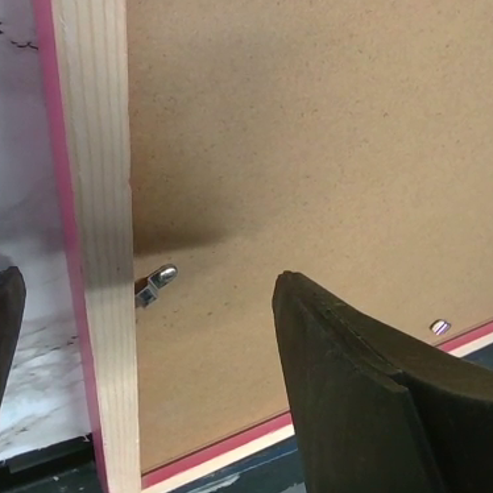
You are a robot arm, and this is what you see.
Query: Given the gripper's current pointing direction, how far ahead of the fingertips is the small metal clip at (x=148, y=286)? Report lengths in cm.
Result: Still 1 cm.
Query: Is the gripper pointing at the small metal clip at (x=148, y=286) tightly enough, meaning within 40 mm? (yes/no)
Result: yes
